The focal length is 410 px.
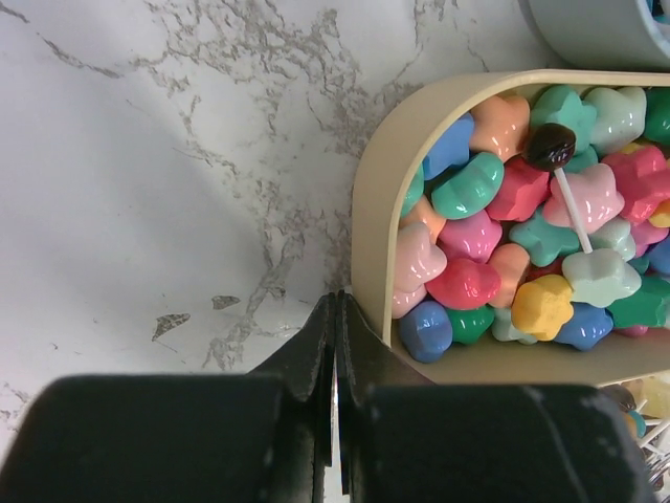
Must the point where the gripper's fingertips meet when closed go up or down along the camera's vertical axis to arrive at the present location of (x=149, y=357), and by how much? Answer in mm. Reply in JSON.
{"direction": "down", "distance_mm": 18}

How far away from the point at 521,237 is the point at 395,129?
0.063m

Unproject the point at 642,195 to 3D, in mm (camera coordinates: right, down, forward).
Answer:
(101, -19, 136)

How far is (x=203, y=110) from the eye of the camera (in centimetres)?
11.8

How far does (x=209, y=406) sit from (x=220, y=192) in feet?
0.341

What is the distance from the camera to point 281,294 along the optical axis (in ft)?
0.481

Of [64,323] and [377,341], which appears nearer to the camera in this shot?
[377,341]

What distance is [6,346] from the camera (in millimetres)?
129

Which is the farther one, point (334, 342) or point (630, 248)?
point (630, 248)

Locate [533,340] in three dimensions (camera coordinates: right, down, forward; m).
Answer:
(0.073, 0.033, 0.154)

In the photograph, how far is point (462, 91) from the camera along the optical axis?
0.317ft

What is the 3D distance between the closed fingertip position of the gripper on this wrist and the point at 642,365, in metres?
0.117

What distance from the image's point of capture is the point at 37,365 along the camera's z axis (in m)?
0.134

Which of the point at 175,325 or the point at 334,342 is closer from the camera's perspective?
the point at 334,342

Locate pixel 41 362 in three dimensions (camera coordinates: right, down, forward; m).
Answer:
(-0.098, 0.036, 0.133)

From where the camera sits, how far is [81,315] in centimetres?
13.1

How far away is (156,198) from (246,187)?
0.027 m

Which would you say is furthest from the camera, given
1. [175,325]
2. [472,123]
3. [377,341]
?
[175,325]

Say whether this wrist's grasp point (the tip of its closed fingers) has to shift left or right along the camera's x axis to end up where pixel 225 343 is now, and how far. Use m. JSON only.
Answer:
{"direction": "left", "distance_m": 0.040}

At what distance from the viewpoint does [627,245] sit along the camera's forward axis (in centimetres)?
14.4

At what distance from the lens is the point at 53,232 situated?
0.393 feet

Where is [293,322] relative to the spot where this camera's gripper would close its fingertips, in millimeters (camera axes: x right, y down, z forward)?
(-16, 7, 3)

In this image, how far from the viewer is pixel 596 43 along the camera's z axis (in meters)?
0.113

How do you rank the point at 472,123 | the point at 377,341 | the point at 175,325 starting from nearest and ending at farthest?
the point at 377,341, the point at 472,123, the point at 175,325

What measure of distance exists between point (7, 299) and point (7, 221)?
2.5 centimetres

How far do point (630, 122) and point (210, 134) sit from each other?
0.135m

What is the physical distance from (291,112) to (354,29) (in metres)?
0.030
